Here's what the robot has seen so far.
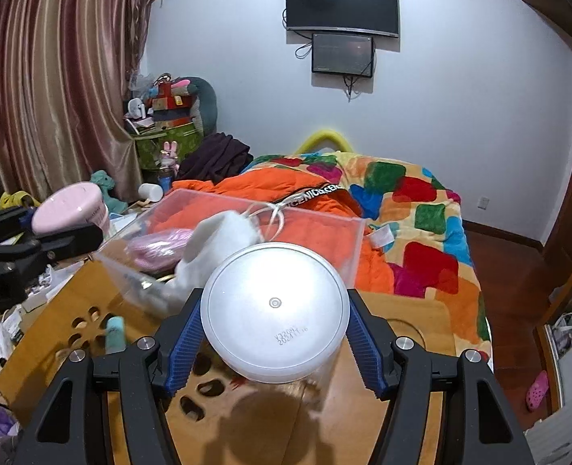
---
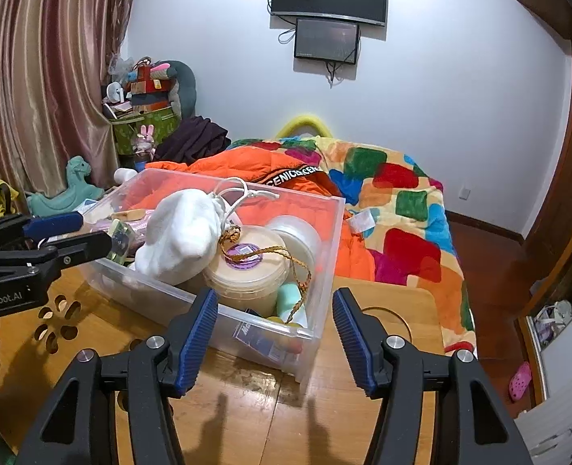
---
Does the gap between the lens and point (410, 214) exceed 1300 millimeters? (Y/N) N.
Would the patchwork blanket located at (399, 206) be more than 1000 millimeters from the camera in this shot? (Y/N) N.
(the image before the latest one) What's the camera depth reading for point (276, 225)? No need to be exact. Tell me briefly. About 303 millimeters from the camera.
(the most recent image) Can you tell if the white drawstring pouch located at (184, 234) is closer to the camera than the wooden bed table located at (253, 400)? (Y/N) Y.
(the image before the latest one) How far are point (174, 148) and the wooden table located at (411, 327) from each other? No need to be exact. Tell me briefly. My estimate is 1231 millimeters.
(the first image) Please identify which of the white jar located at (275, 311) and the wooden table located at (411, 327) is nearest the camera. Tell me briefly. Looks like the white jar.
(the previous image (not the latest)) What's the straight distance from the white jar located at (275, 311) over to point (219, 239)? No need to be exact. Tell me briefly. 92 millimeters or so.
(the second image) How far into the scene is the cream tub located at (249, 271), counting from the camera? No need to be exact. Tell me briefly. Maybe 175 millimeters.
